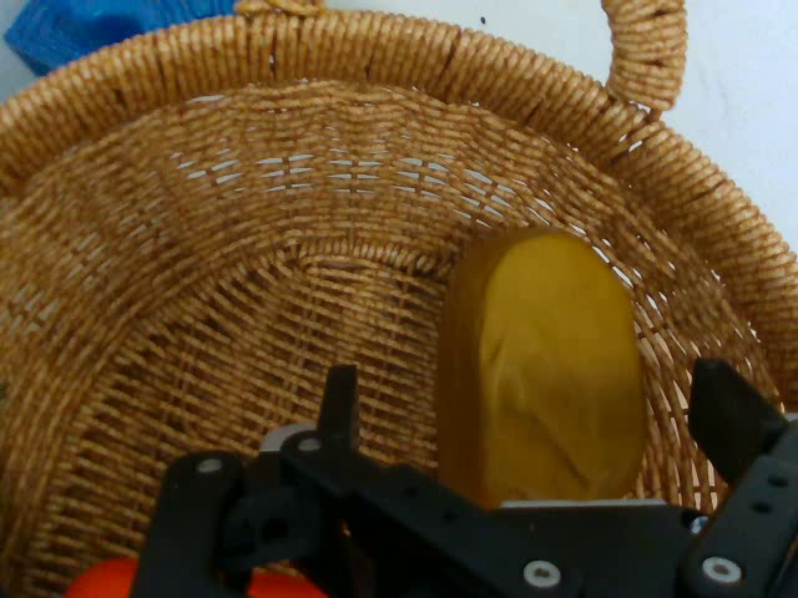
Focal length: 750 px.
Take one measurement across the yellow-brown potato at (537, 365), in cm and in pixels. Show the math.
True size ≈ 6.0 cm
Opposite edges: (437, 371), (640, 360)
Apparent size = sqrt((640 - 437)^2 + (371 - 360)^2) = 203 px
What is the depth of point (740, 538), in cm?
10.0
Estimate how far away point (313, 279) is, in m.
0.248
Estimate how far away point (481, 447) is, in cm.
18.9
